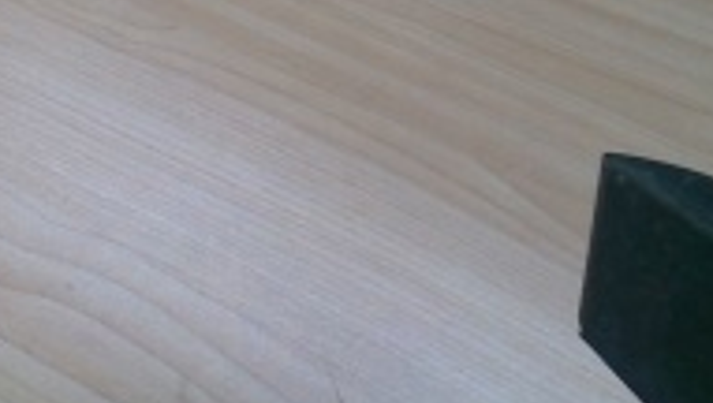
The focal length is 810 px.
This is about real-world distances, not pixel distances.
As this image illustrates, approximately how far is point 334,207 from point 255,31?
8.8cm

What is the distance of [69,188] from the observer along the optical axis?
0.27 metres

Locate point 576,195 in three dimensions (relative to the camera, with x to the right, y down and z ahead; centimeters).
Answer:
(7.3, -0.3, 29.7)

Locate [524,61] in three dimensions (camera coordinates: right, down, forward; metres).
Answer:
(0.063, -0.055, 0.330)

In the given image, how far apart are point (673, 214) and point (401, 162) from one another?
20.5 cm

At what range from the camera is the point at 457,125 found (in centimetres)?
30.8

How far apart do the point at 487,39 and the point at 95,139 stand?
16.0 cm

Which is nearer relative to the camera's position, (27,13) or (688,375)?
(688,375)

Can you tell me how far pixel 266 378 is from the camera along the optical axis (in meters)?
0.24

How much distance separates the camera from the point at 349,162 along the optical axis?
0.29 m

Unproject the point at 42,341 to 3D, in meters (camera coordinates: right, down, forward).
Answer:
(-0.095, 0.043, 0.238)

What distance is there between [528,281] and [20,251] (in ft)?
0.54

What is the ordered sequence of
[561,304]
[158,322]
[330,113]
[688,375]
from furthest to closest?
[330,113]
[561,304]
[158,322]
[688,375]

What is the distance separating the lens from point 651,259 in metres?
0.09

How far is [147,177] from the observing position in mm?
276

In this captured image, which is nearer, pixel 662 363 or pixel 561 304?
pixel 662 363

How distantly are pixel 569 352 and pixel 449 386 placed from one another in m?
0.04

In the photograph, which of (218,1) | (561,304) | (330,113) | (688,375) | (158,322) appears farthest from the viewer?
(218,1)

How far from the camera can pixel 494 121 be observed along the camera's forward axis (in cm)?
31.1

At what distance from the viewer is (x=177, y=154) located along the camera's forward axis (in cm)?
28.3

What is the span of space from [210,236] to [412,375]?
76 millimetres

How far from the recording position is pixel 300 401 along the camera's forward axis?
0.789ft

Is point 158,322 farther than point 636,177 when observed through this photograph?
Yes
